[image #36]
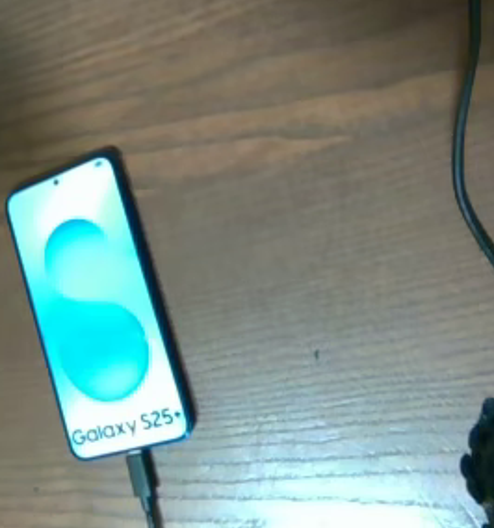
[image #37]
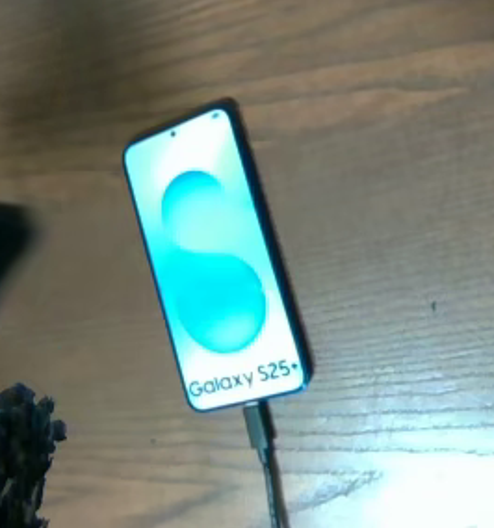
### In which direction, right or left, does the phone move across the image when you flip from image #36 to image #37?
right

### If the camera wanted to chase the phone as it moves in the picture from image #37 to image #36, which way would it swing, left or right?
left

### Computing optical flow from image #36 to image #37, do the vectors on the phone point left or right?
right

